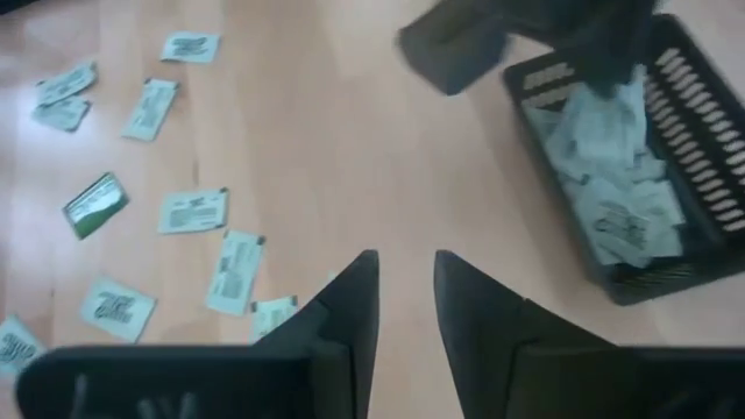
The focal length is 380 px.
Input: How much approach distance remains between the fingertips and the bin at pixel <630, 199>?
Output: Approximately 13.4 cm.
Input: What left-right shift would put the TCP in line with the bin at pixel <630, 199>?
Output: 15.6 cm to the right.
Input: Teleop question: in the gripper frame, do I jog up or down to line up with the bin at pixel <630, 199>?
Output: Down.
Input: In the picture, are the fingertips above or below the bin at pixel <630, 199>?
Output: Below.
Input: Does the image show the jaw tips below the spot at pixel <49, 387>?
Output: No.
